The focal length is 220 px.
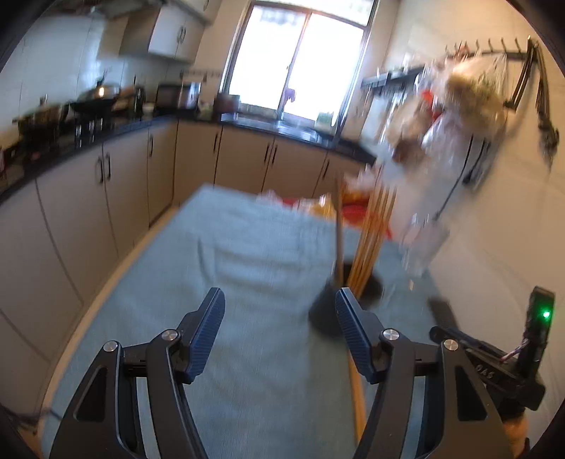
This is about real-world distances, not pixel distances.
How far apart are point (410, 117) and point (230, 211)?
96.4cm

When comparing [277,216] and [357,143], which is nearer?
[277,216]

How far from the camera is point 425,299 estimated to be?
1.443 ft

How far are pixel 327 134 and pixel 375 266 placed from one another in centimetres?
165.3

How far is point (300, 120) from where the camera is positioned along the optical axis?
1802 mm

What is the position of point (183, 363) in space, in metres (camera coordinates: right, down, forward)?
(-0.035, 0.046, 0.063)

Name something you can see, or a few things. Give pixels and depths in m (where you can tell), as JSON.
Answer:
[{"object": "wooden handle", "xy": [340, 240], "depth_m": 0.266}, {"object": "black utensil holder", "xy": [323, 309], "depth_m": 0.290}, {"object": "green light", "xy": [546, 314]}, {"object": "blue-grey cloth", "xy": [247, 253], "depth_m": 0.412}]

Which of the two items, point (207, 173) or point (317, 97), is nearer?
point (207, 173)

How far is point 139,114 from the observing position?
1145 millimetres

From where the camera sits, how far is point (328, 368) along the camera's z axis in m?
0.260

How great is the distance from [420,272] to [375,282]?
1.133 feet

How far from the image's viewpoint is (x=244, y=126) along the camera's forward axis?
1318mm

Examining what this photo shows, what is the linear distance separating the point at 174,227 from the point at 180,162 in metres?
1.311

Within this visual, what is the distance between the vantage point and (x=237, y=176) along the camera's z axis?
152.7 centimetres

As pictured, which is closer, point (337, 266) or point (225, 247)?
point (337, 266)

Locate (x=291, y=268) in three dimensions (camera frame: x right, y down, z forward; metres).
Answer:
(0.021, 0.065, 0.413)

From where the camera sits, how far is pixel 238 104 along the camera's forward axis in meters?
1.599

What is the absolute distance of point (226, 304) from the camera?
12.10 inches
